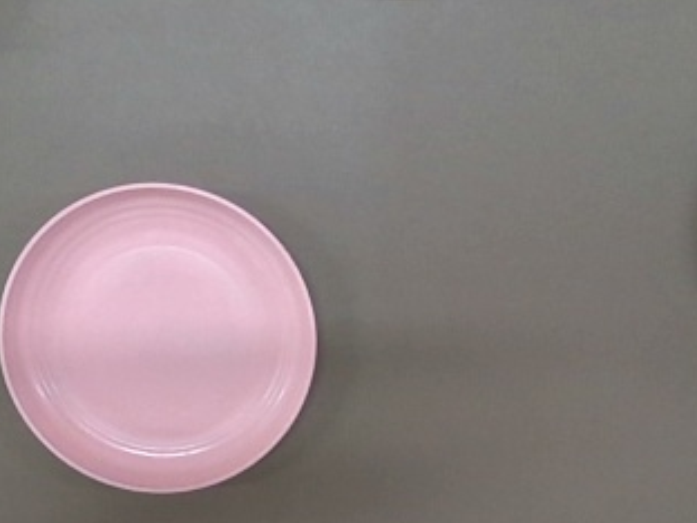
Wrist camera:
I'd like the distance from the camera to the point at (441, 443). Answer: 23 inches
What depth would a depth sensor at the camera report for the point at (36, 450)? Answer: 22 inches
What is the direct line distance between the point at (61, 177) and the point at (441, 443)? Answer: 12 inches
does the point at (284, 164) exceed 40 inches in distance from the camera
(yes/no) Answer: no
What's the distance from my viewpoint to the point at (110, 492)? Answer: 22 inches
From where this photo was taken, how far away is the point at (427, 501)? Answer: 23 inches
